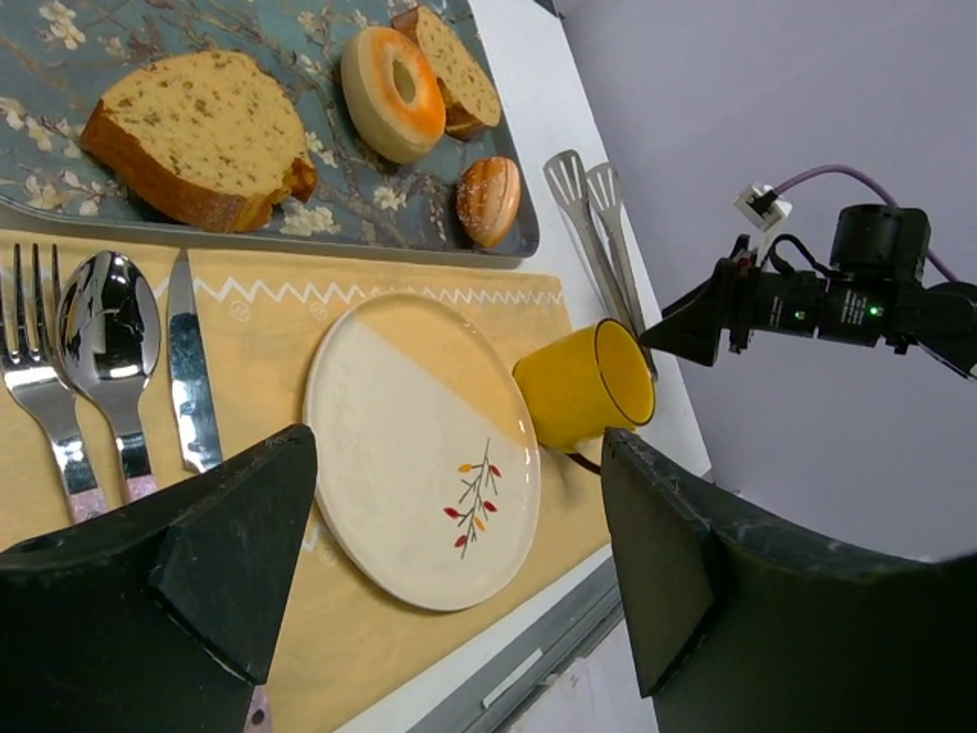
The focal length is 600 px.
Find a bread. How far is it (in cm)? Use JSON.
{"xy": [202, 133], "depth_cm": 29.3}
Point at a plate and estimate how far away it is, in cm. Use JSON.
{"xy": [415, 408], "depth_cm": 38.9}
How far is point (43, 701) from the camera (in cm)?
6.1
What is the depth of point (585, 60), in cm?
88.9
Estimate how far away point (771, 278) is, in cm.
55.0
